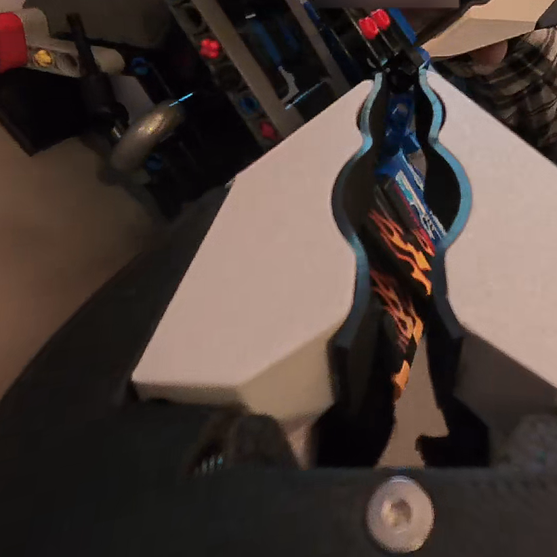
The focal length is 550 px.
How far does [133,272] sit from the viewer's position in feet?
0.286

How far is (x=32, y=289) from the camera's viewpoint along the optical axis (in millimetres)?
152

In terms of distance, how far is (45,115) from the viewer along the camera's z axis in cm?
16.4

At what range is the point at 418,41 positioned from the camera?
144mm

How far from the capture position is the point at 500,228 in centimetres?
8.1

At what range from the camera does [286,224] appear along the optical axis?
0.089 m

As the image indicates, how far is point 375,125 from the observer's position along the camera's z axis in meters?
0.115

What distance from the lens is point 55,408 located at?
0.075m
